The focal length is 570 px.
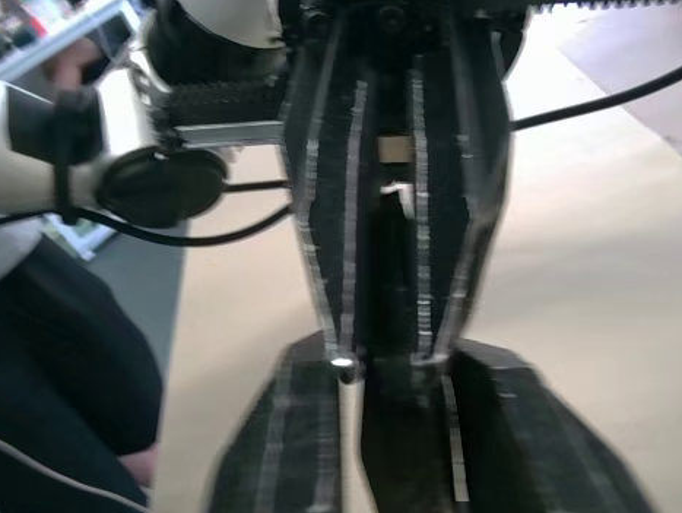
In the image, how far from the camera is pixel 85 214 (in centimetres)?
30.1

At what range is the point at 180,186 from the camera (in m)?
0.293

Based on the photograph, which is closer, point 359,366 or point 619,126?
point 359,366

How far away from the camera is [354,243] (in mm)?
80

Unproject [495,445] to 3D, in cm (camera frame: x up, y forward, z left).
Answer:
(-2.4, 7.0, -1.9)

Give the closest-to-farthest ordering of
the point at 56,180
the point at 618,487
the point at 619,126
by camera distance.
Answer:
1. the point at 618,487
2. the point at 56,180
3. the point at 619,126

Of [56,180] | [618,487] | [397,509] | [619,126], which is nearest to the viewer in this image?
[618,487]

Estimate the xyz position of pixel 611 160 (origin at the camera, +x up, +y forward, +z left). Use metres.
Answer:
(0.071, 0.421, -0.201)

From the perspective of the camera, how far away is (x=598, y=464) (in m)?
0.063

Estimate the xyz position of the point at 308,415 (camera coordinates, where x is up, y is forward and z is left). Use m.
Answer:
(-0.019, 0.068, 0.004)

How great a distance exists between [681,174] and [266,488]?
41.0cm

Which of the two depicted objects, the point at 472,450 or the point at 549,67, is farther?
the point at 549,67

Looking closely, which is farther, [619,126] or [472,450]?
[619,126]

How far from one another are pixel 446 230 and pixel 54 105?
10.69 inches

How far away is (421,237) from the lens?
0.082m

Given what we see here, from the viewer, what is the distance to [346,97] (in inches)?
3.81

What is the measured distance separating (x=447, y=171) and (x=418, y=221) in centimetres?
1.0

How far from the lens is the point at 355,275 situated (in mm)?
79

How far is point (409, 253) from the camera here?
8.2 cm

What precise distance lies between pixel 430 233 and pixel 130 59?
0.226 meters

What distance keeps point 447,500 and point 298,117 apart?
0.210 ft

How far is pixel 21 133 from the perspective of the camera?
0.282 m

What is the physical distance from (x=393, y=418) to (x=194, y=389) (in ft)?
1.118
